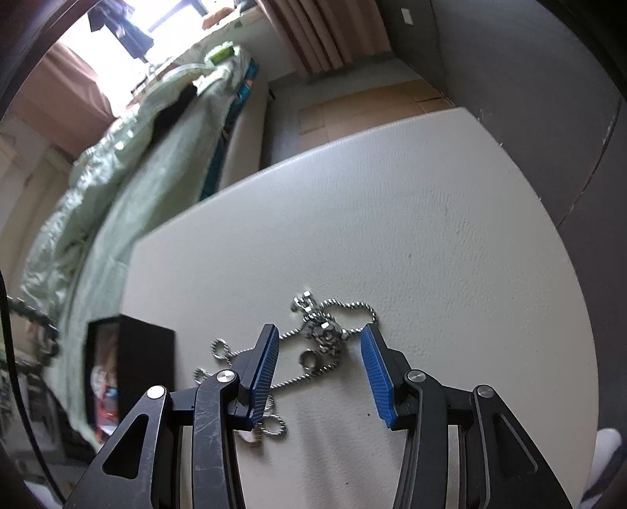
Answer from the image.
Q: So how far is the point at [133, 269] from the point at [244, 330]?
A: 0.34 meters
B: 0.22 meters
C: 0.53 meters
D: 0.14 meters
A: B
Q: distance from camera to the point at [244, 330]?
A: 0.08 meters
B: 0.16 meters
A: B
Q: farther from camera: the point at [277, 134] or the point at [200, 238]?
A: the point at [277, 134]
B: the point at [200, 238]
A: A
